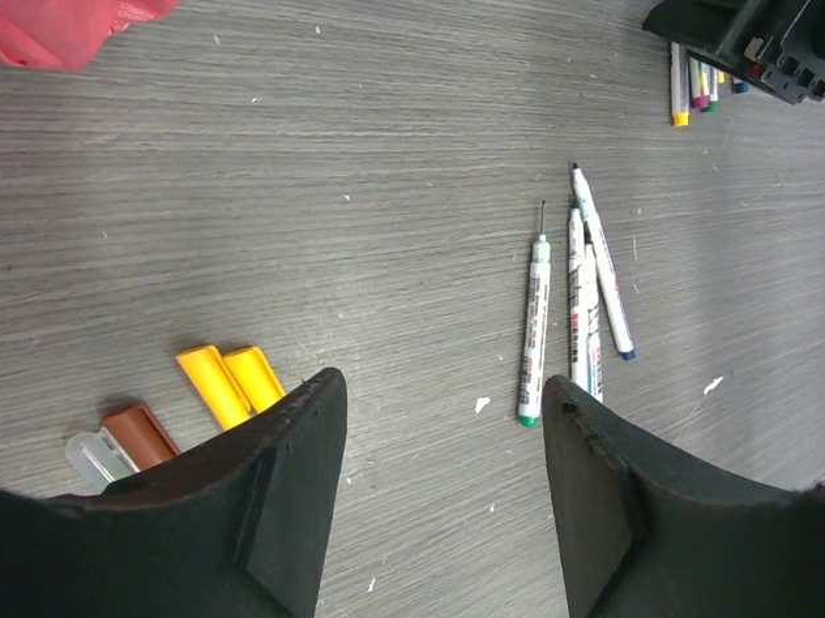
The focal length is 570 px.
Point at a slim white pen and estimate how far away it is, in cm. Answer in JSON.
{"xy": [607, 277], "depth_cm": 34.3}
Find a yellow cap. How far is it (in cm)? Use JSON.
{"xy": [246, 361], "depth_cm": 22.2}
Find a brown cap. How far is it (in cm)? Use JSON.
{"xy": [135, 426], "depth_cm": 20.2}
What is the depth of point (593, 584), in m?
0.09
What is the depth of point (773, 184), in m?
0.47
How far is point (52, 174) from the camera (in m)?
0.19
